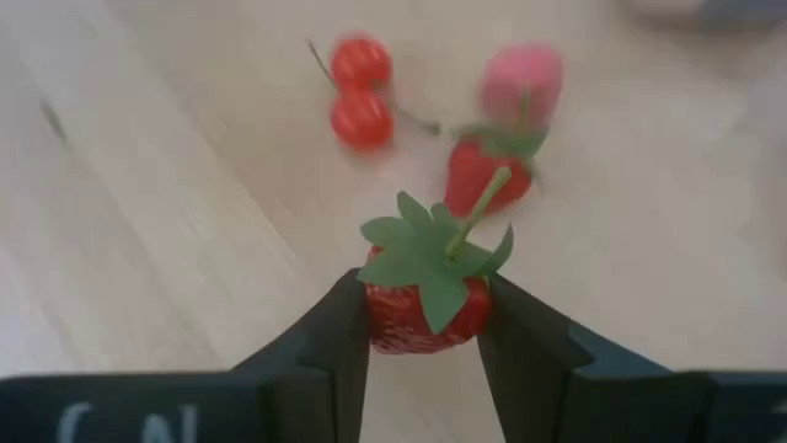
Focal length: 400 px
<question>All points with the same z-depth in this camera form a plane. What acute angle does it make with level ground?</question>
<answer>13°</answer>
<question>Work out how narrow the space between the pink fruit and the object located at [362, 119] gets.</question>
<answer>40mm</answer>
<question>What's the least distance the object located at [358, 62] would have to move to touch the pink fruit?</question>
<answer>39mm</answer>
